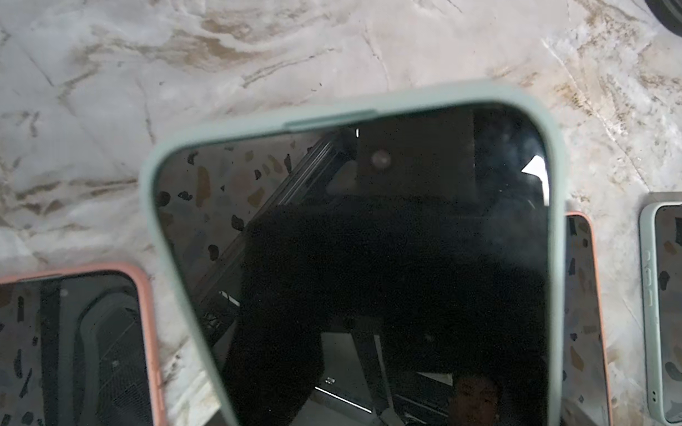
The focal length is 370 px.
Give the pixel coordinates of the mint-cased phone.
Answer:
(362, 268)

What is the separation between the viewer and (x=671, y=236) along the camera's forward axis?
0.770 ft

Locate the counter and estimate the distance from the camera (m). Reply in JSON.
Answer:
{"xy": [276, 9], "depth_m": 0.209}

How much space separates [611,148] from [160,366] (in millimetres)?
305

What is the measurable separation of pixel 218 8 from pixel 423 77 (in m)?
0.115

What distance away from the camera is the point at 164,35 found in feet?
0.655

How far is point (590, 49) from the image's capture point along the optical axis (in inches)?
9.59

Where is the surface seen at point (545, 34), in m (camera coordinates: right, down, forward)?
(0.142, -0.115, 0.238)

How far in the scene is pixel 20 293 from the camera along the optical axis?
175 millimetres

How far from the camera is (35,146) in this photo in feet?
0.620

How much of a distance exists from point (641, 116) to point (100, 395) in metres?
0.362

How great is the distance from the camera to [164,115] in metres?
0.198

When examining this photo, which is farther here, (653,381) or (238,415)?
(653,381)

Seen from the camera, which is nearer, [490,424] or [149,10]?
[490,424]

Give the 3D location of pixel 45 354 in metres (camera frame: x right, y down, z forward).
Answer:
(-0.119, 0.054, 0.176)

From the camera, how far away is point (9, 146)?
0.187 m

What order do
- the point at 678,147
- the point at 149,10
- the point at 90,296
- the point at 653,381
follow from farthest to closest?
1. the point at 678,147
2. the point at 653,381
3. the point at 149,10
4. the point at 90,296

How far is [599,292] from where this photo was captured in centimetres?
23.5

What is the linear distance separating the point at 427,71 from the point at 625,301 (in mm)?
206
